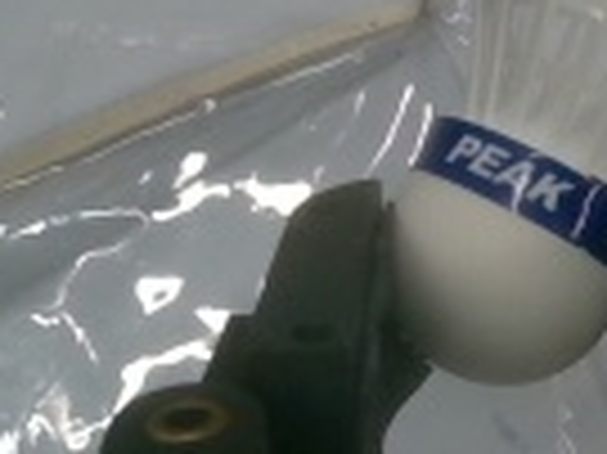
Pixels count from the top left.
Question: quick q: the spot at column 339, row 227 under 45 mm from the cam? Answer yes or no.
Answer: No.

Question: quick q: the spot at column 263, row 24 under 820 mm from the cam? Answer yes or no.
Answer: Yes.

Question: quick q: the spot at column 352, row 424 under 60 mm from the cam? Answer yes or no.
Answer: No.

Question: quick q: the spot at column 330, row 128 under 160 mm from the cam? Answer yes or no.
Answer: No.

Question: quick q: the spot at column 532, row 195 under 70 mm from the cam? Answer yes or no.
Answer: No.

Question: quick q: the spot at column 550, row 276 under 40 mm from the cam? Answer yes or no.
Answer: No.

